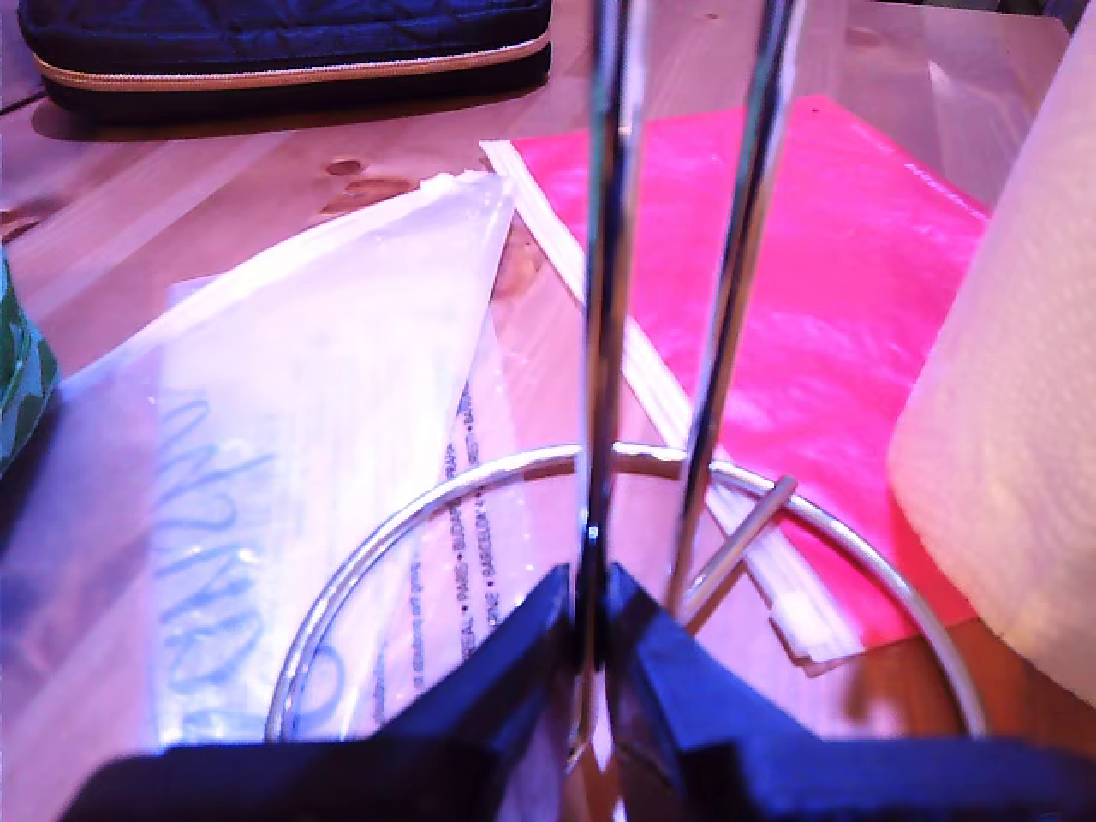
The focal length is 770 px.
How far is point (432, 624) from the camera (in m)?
0.166
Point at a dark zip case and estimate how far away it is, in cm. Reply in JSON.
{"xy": [293, 41], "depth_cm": 34.0}
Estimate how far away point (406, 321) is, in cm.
24.5
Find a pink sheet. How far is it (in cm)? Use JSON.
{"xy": [857, 276], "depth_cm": 26.5}
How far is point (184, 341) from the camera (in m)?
0.234
